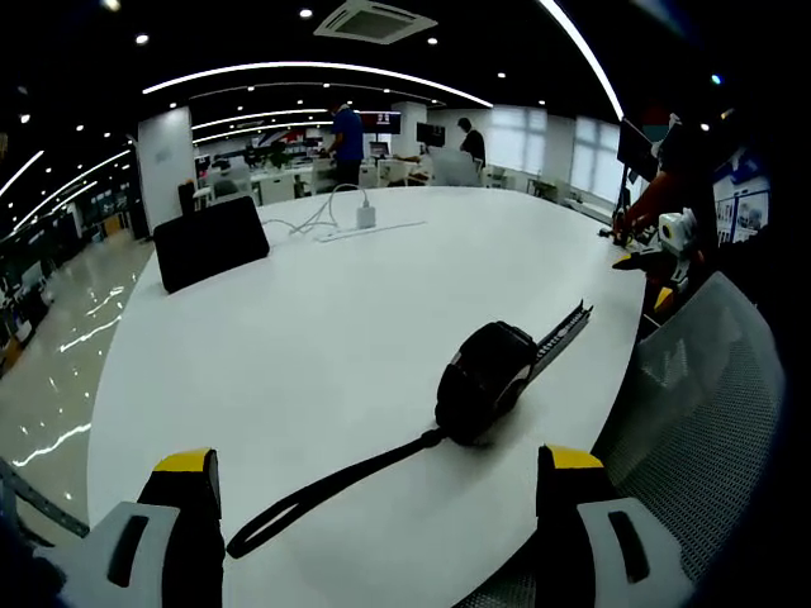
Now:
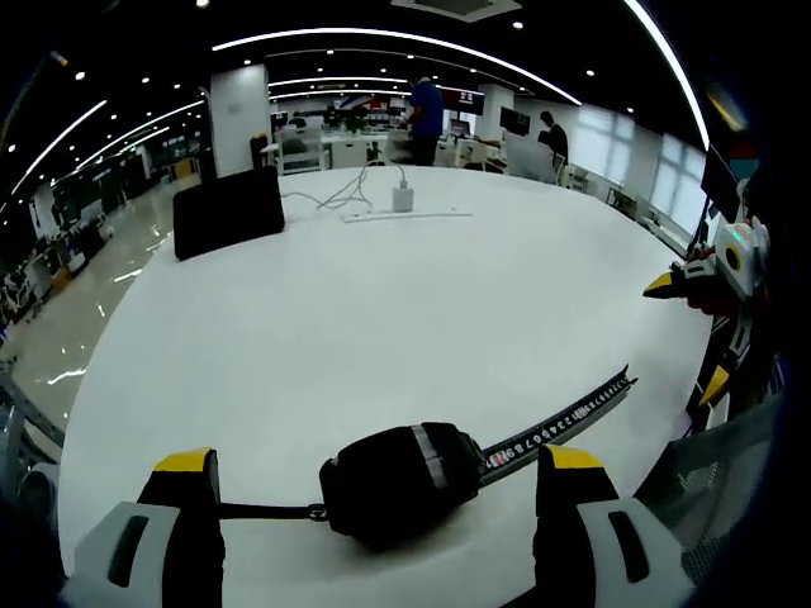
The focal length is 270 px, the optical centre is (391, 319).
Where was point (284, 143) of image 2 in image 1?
[216, 186]
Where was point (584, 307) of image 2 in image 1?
[536, 272]
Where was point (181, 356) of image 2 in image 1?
[221, 368]
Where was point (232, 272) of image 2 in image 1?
[238, 293]
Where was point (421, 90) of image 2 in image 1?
[342, 117]
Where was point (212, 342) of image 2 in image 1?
[251, 349]
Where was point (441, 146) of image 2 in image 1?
[363, 169]
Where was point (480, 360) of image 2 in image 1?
[480, 315]
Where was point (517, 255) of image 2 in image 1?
[473, 246]
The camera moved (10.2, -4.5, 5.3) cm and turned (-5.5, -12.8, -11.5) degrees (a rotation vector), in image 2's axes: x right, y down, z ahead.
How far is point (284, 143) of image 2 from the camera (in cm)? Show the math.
Same point in image 1: (216, 186)
Lens distortion: too large to triangulate
Estimated depth ≈ 213.8 cm
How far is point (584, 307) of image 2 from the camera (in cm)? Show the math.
Same point in image 1: (536, 272)
Lens distortion: too large to triangulate
Estimated depth ≈ 32.5 cm
